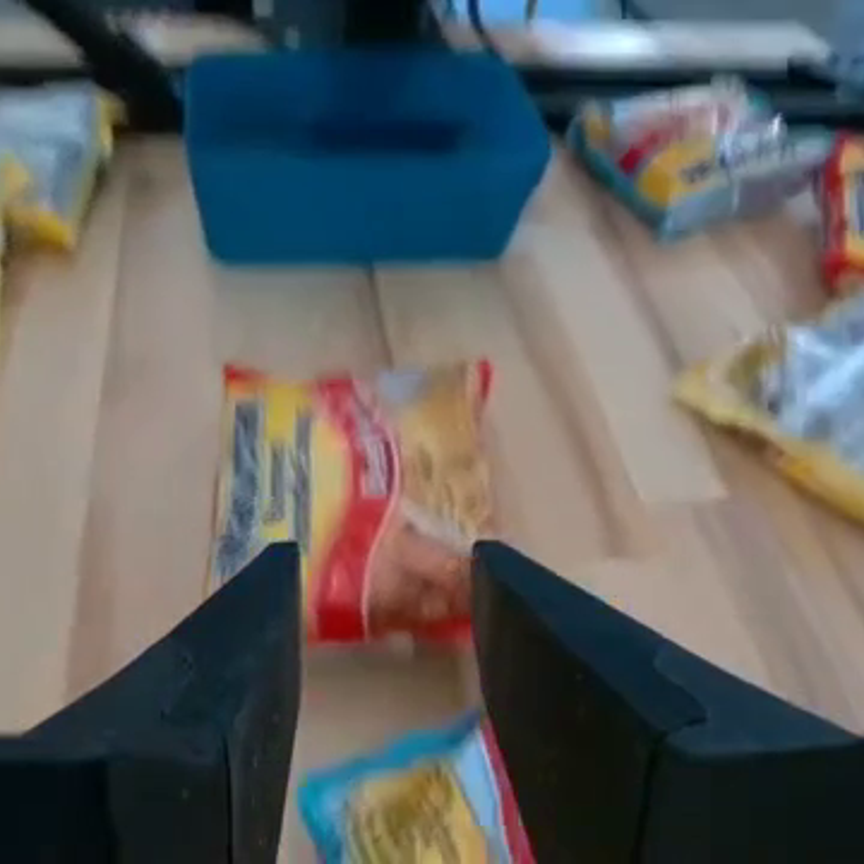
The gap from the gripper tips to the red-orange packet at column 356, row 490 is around 16.1 centimetres.
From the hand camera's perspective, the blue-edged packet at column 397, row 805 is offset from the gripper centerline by 11.5 centimetres down.
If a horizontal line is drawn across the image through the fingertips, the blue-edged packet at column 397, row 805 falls below it.
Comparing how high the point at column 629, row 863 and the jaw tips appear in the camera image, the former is lower.
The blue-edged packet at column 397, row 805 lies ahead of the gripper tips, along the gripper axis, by 6.9 centimetres.
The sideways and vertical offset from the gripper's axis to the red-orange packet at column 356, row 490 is 0.1 centimetres right and 5.6 centimetres down.
